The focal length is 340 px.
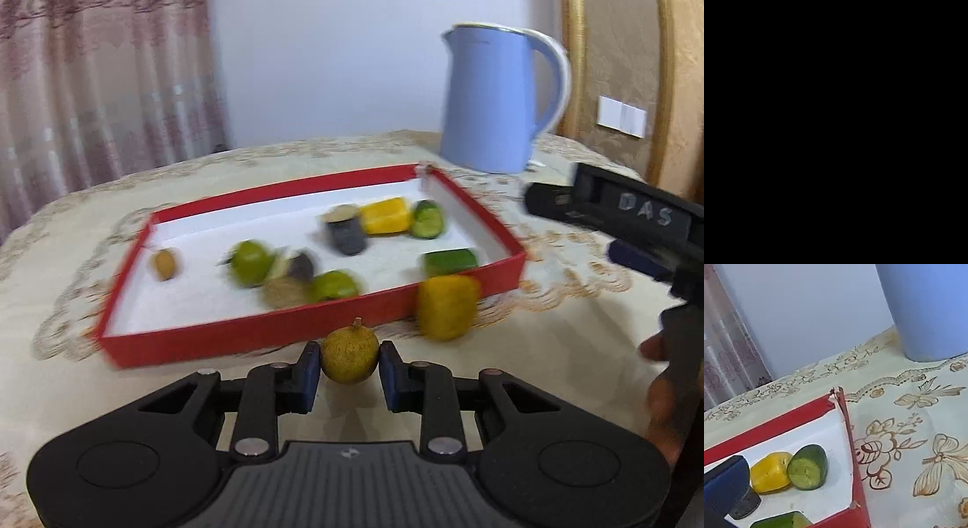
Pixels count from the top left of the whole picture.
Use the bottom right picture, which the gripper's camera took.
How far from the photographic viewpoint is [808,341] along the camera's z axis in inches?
52.94

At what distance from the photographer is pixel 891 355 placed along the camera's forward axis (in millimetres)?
514

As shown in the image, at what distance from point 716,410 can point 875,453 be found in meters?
0.482

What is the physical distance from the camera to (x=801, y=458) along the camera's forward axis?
0.276 meters

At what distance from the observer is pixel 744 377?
57.45 inches

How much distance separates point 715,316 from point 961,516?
138.4 centimetres

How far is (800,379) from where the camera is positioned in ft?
2.034

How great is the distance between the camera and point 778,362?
145.2 cm

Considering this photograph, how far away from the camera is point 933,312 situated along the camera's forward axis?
0.398 meters

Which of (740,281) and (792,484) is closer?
(792,484)

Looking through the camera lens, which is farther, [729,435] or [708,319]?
[708,319]

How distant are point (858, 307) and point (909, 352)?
77.8cm

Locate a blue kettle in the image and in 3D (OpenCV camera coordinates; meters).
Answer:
(933,276), at (0.114, -0.142, 0.380)

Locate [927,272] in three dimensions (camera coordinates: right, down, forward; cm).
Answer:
(10.7, -14.7, 38.1)

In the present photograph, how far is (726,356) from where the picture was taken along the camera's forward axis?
1399 millimetres

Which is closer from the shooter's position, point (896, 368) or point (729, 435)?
point (896, 368)

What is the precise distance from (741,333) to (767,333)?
124 mm

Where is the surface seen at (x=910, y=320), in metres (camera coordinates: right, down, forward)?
(0.095, -0.096, 0.426)
